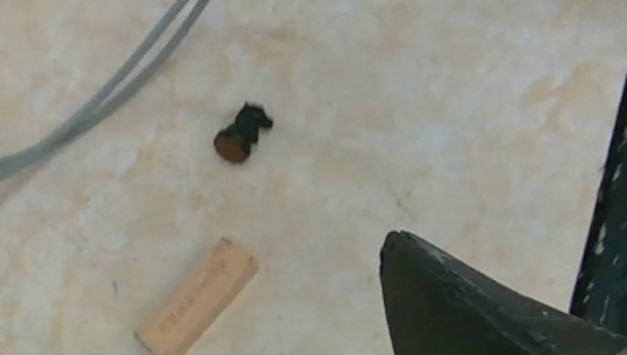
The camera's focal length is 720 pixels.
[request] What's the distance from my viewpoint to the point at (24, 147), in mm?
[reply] 468
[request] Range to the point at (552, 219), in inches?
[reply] 16.6
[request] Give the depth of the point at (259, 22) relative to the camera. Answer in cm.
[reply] 50.8
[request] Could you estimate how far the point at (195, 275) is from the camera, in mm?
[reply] 398
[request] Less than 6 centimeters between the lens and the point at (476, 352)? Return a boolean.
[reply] false
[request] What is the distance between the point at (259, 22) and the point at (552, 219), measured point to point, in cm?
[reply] 22.8
